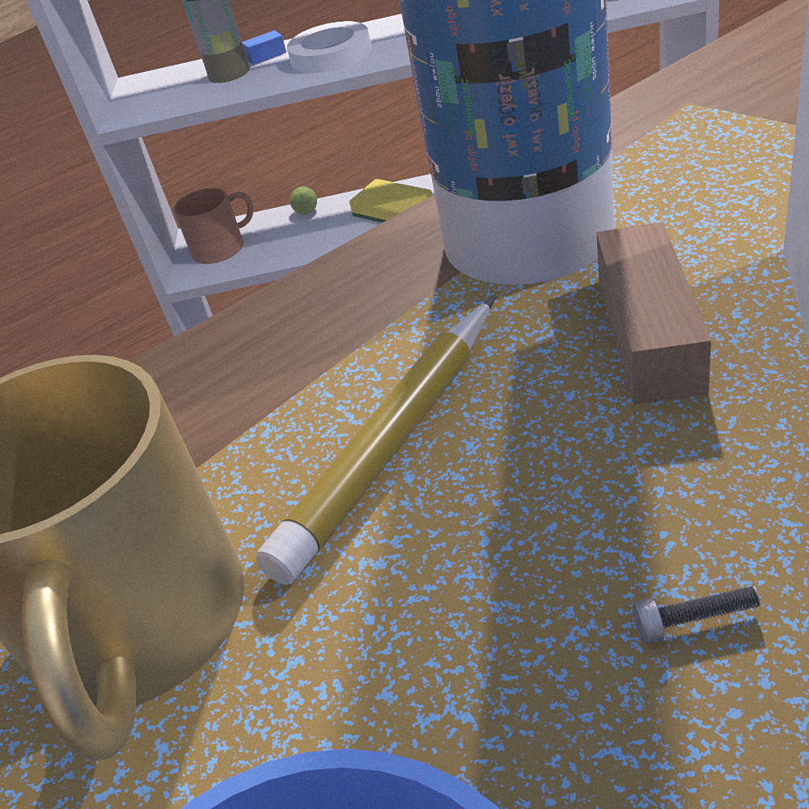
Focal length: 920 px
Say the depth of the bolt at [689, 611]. ~24.8 cm
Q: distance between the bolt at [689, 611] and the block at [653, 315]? ~11.1 cm
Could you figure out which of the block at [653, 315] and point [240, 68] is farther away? point [240, 68]
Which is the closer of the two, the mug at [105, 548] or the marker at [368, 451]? the mug
